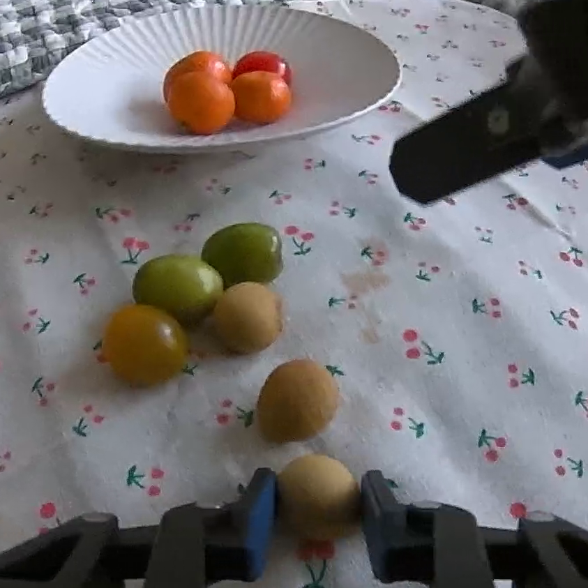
Along the image's horizontal, which way should someone push the red tomato near 261,65 to move it toward the yellow tomato near 145,344, right or left? Answer: Left
Which arrow key, left or right, moves a cursor on this image from the red tomato near 261,65 toward the yellow tomato near 145,344? Answer: Left
In a 1x2 grid whose cells are indexed by increasing x, which cell contains the white ribbed plate near 103,93, column 0 or column 1? Answer: Column 0
If the white ribbed plate near 103,93 were pushed to the right in the image, would it end up nearer the photo's centre? Answer: Yes
If the items were numbered upward starting from the bottom of the picture, which of the small round tan fruit near 317,496 or the yellow tomato near 145,344 gets the larger number? Answer: The yellow tomato
If the centre marker had to be moved to sit on the cherry-print cloth near 570,323, should the marker go left or right? Answer: Right
